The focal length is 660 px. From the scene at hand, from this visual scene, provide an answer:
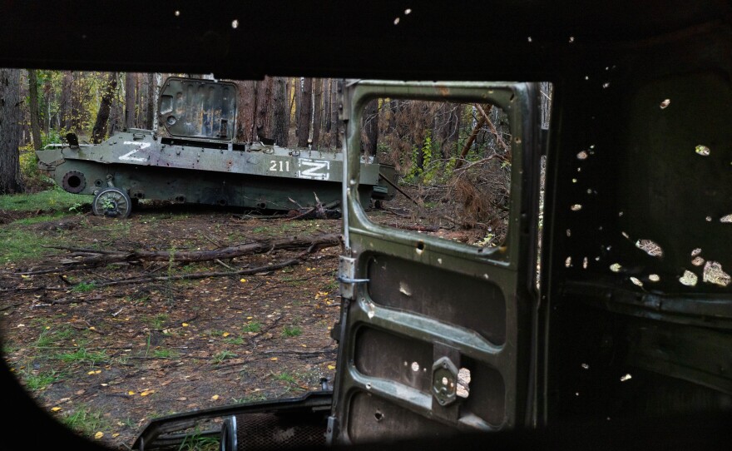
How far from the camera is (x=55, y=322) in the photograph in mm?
6723

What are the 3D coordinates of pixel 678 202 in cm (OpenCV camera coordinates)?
(108, -8, 229)

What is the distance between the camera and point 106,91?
2448 cm

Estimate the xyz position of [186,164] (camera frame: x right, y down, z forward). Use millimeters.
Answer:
(-3497, -1193, 12938)

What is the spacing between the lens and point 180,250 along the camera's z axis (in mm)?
9406

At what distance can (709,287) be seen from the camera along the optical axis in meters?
2.26

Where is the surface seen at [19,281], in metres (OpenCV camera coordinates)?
(-4.18, 0.68, 8.01)

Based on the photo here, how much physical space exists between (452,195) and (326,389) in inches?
220

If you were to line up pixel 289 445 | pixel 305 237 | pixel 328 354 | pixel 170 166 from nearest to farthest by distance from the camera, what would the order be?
1. pixel 289 445
2. pixel 328 354
3. pixel 305 237
4. pixel 170 166

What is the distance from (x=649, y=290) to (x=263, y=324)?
5.25 meters

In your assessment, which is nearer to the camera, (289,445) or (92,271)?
(289,445)

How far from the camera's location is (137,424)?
185 inches

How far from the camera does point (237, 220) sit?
518 inches

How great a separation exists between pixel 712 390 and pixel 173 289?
674 centimetres

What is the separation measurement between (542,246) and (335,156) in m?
11.7

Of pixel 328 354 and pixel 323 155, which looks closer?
pixel 328 354

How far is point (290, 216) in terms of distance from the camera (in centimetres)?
1353

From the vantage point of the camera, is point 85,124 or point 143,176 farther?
point 85,124

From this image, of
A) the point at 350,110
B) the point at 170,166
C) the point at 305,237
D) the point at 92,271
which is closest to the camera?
the point at 350,110

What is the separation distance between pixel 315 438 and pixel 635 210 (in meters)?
2.39

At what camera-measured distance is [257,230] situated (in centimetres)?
1181

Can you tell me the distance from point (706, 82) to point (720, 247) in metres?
0.55

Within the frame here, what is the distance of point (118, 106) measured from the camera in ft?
120
